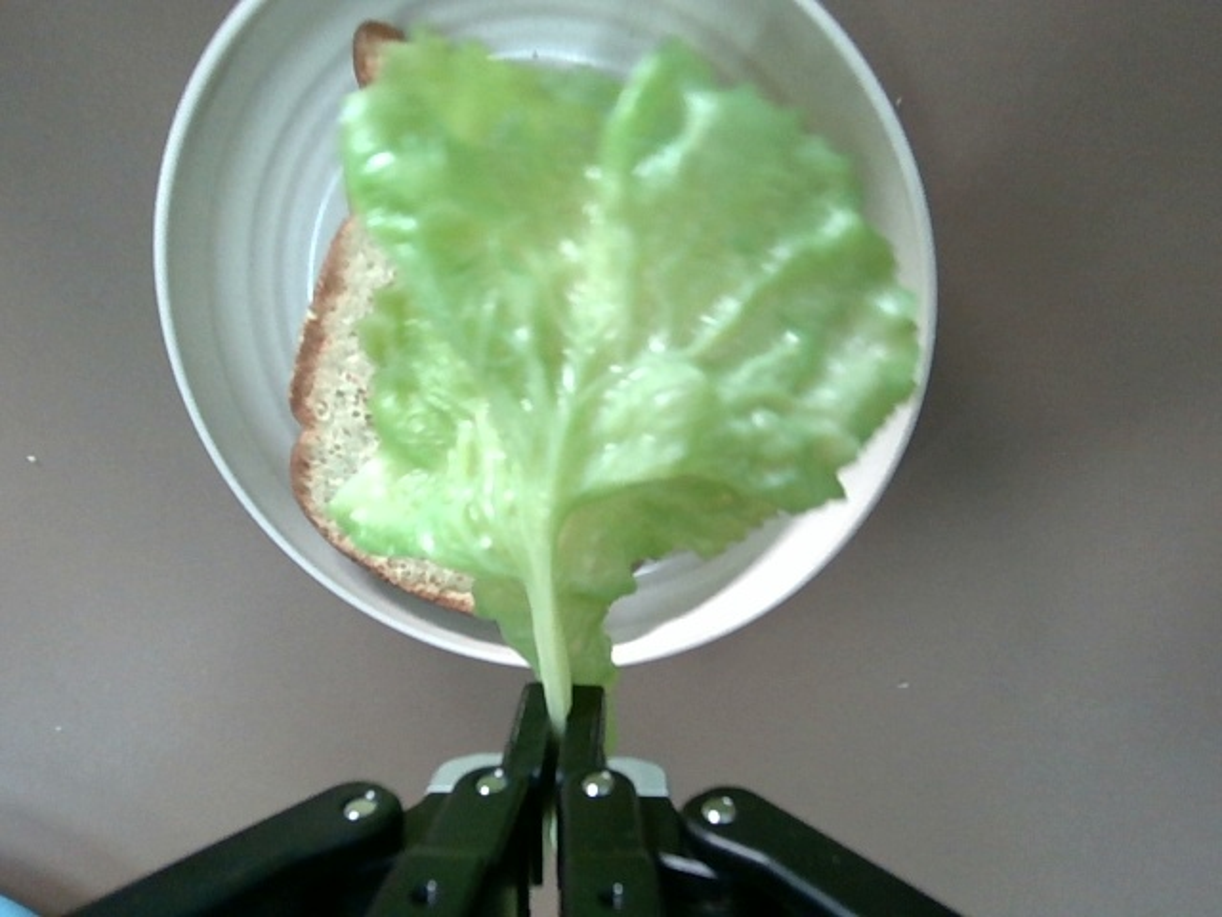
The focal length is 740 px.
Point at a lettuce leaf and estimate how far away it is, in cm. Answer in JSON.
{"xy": [642, 333], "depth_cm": 13.0}
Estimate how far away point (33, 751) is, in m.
0.304
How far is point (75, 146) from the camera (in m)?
0.211
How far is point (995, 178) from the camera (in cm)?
19.0
